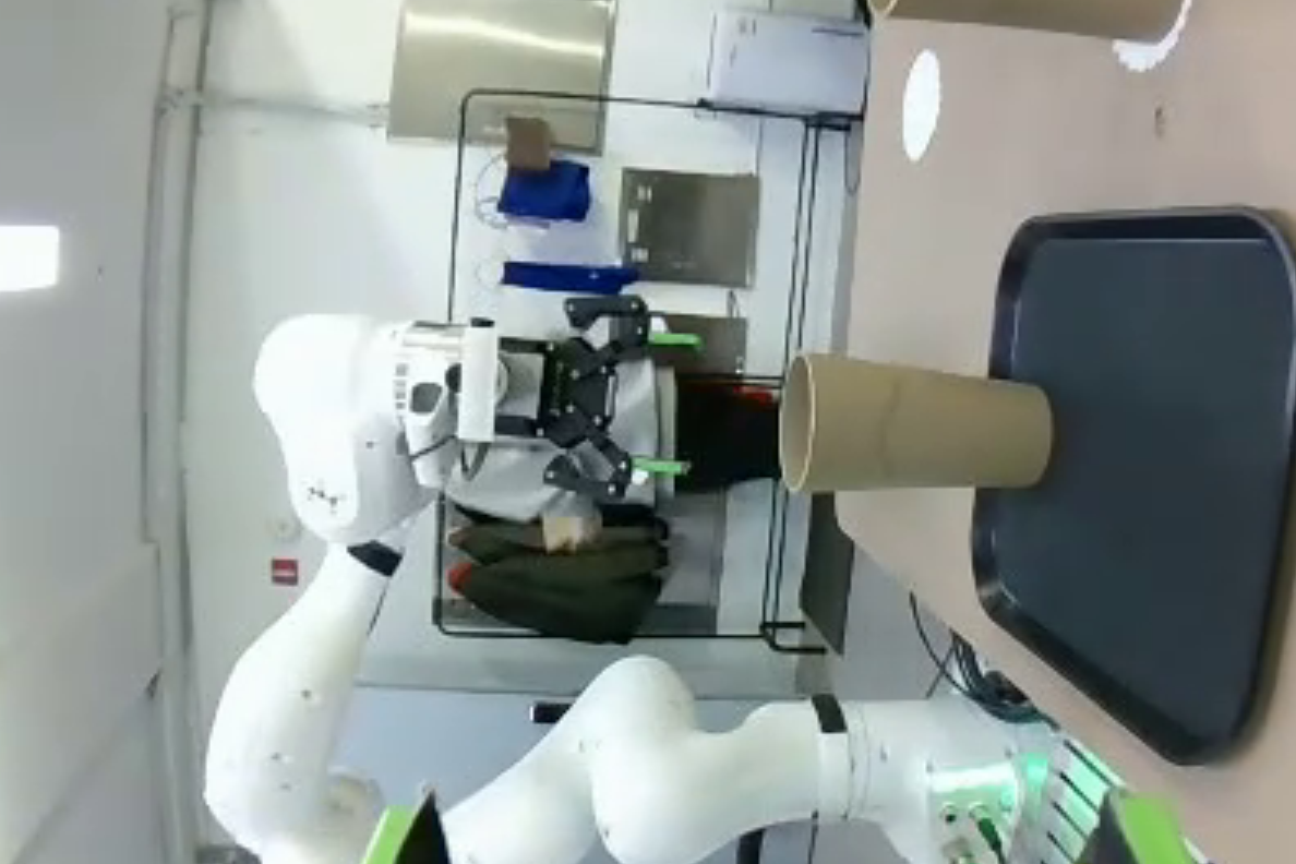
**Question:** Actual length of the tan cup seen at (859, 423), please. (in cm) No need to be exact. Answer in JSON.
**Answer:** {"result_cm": 17}

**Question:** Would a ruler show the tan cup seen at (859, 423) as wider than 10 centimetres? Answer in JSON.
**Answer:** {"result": false}

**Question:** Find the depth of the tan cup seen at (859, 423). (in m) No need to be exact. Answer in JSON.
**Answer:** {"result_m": 0.68}

